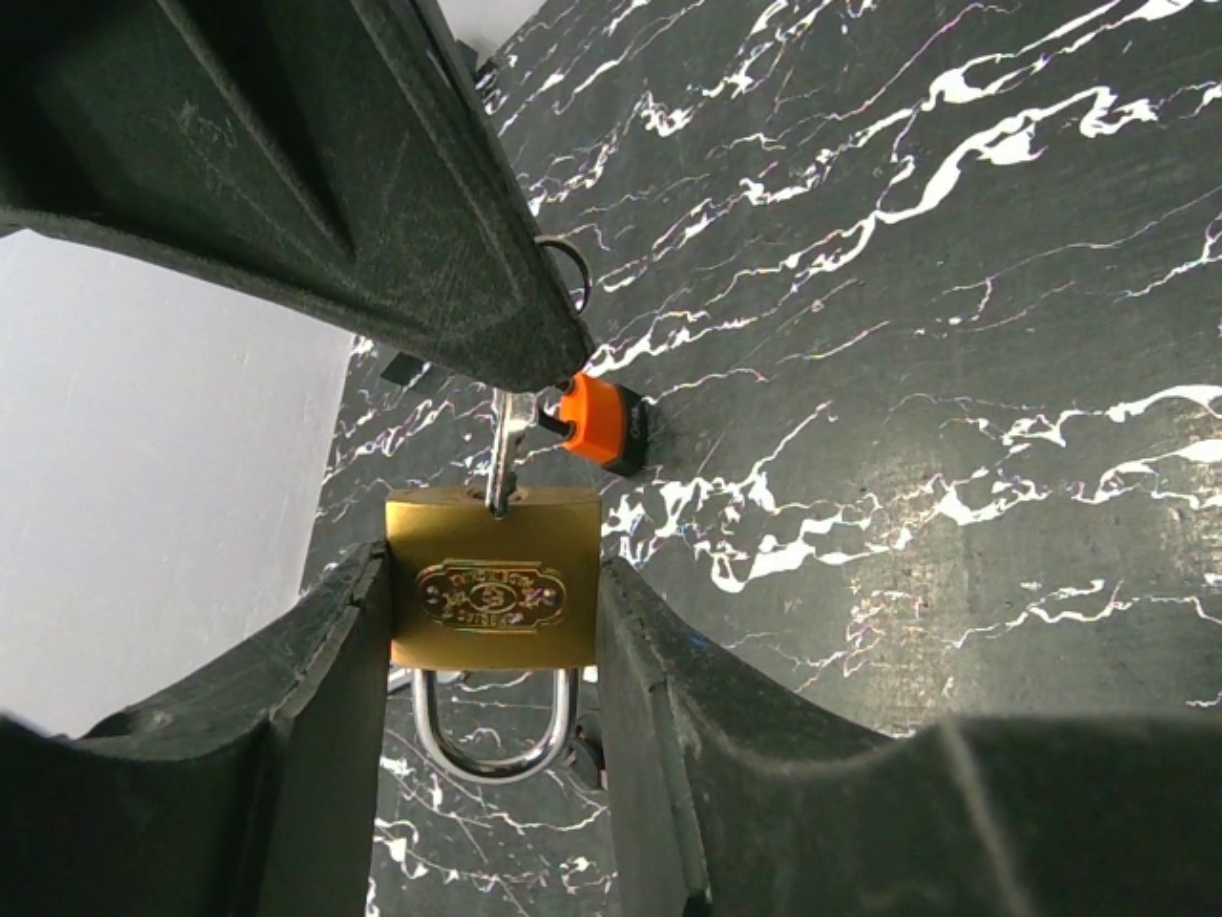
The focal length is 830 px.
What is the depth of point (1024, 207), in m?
0.30
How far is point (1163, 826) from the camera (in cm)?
3.1
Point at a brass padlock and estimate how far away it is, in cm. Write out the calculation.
Pixel: (491, 574)
Endpoints: (493, 514), (493, 669)
Size in the image = 669 − 514 = 155 px
Actual size ≈ 2.7 cm
Distance from the camera = focal length × actual size ÷ size in the image = 830 × 2.7 ÷ 155 = 14.5 cm
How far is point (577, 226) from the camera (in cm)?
55.0
